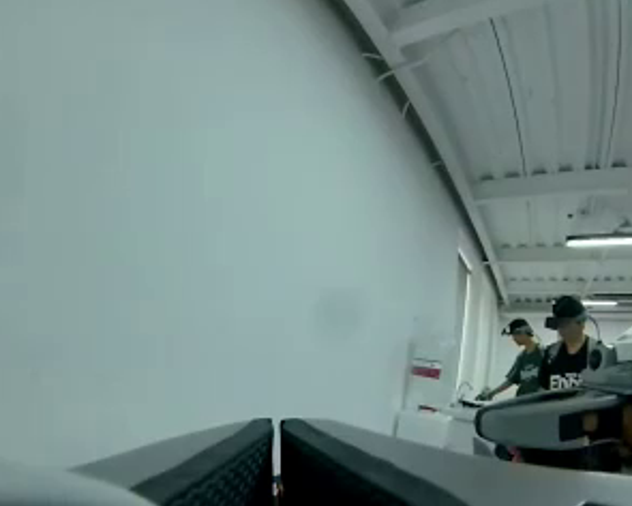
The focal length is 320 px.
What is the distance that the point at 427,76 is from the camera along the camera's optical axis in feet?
6.525

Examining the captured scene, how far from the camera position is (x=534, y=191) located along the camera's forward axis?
2.739 metres

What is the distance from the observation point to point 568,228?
11.604ft

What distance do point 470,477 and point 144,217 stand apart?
2.471 feet

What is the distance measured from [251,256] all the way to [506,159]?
2.669 meters

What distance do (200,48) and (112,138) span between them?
422 mm

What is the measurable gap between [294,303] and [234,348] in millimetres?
291

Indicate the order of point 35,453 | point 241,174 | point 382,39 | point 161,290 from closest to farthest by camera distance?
point 35,453
point 161,290
point 241,174
point 382,39

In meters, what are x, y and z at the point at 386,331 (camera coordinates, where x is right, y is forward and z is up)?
(0.377, 1.680, -0.410)

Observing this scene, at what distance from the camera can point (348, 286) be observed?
4.524ft

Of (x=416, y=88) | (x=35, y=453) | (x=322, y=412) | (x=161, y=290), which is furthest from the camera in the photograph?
(x=416, y=88)

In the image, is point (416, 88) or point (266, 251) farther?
point (416, 88)

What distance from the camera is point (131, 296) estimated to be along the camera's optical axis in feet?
2.070

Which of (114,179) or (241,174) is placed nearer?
(114,179)

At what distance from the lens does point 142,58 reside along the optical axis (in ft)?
2.186

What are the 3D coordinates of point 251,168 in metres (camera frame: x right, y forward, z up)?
(-0.195, 0.971, 0.264)

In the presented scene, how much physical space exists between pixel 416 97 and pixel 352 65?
54.6 cm

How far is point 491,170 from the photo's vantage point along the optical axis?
2862 millimetres

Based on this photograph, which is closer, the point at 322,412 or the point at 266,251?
the point at 266,251

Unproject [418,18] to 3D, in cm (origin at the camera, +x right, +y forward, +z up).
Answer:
(55.6, 145.8, 120.1)

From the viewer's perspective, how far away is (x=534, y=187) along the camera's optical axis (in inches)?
108.15

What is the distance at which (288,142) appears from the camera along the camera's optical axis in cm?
112.3

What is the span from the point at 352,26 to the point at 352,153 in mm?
833
